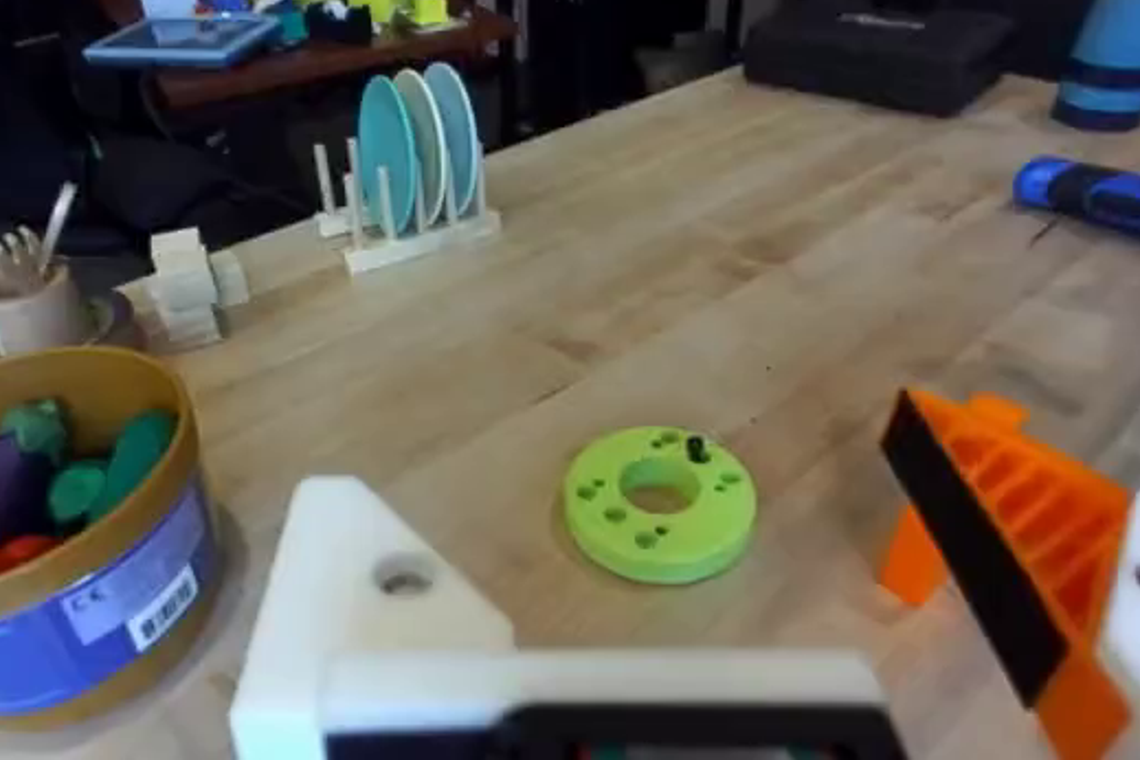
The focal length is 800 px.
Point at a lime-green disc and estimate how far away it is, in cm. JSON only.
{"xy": [675, 541], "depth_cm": 35.2}
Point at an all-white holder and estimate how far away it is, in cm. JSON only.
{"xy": [381, 247], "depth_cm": 59.7}
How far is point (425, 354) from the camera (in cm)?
51.0
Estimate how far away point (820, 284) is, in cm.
55.0
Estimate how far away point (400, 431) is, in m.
0.450
